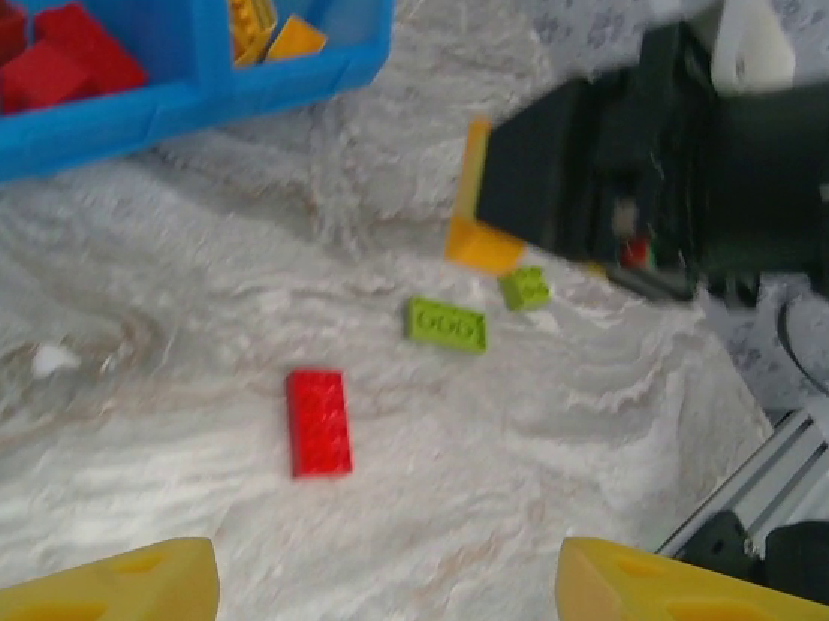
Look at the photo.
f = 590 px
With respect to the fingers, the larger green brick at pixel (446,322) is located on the right.
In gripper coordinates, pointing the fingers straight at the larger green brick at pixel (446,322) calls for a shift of 0.04 metres right and 0.10 metres down.
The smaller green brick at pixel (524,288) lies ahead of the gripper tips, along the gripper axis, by 0.38 metres.
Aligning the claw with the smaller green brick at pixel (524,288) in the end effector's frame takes 0.11 metres right and 0.09 metres down.
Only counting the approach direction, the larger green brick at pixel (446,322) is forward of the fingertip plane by 0.33 metres.
